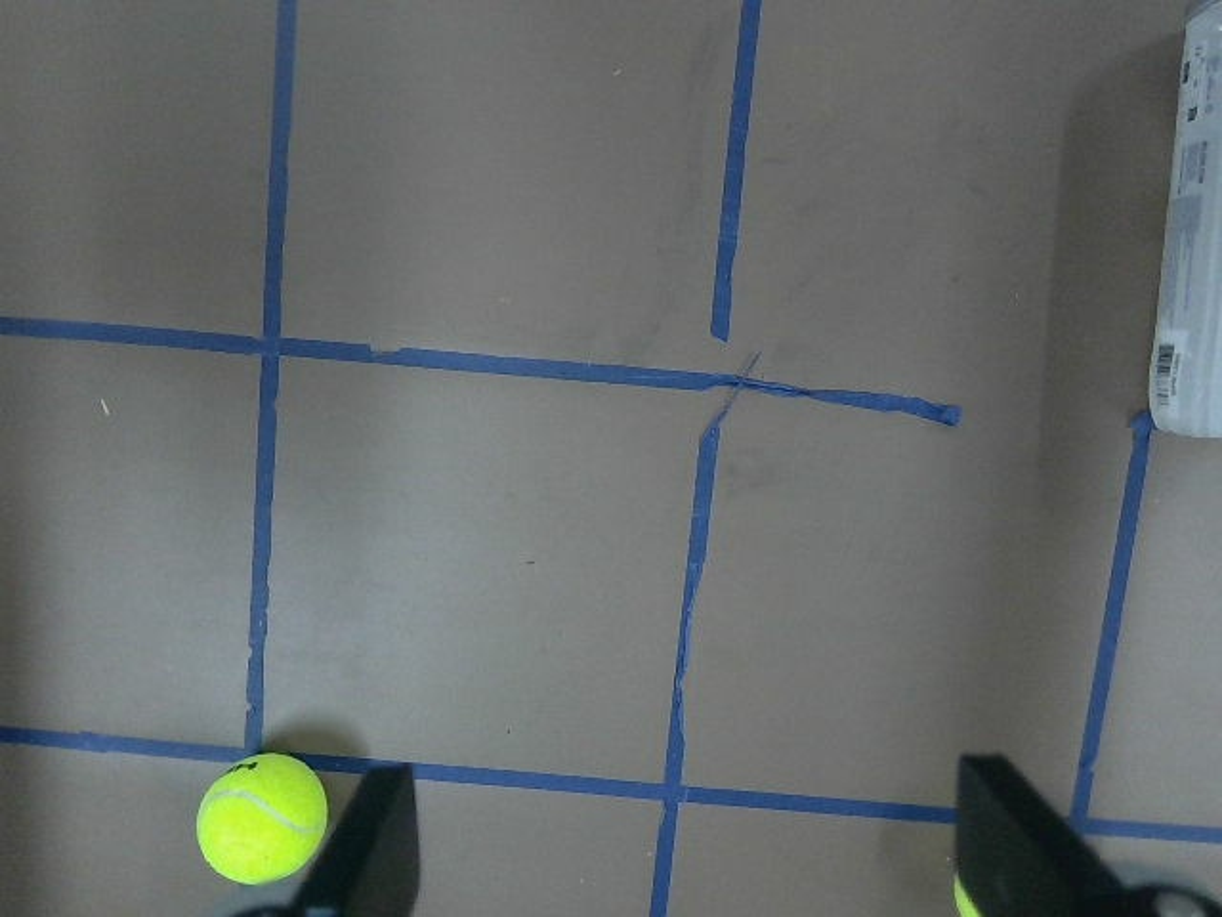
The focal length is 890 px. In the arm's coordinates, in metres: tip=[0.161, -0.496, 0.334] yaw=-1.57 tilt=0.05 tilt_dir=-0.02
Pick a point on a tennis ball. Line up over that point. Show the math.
Tennis ball: at (260, 822)
Spot straight below the gripper: (642, 530)
Offset right in the picture ≈ -0.201 m
Offset up in the picture ≈ -0.140 m
Picture right, in the arm's axes = (cos(yaw), sin(yaw)) = (cos(-1.57), sin(-1.57)) = (0.001, -1.000)
Picture up, in the arm's axes = (-sin(yaw), cos(yaw)) = (1.000, 0.001)
Move = offset right × picture right + offset up × picture up = -0.201 × (0.001, -1.000) + (-0.140) × (1.000, 0.001) = (-0.140, 0.201) m
Target = tip + move = (0.161, -0.496) + (-0.140, 0.201) = (0.021, -0.295) m
Distance to move = √((-0.140)² + 0.201²) = 0.245 m
Lined up before the move (within 0.02 m)? 0.245 ≥ 0.02, so no
